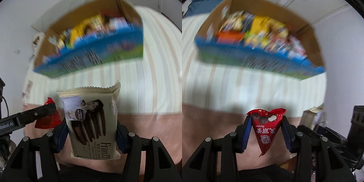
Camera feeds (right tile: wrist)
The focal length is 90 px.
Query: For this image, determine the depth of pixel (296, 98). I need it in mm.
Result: Roughly 286 mm.
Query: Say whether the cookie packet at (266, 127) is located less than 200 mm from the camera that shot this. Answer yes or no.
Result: yes
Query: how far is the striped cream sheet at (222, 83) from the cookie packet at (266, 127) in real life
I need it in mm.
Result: I'd say 157 mm.
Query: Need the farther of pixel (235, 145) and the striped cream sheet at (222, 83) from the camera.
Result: The striped cream sheet at (222, 83) is the farther one.
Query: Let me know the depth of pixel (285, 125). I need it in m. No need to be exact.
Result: 0.09 m, roughly.
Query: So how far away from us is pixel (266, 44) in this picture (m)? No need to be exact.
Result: Close to 0.22 m.
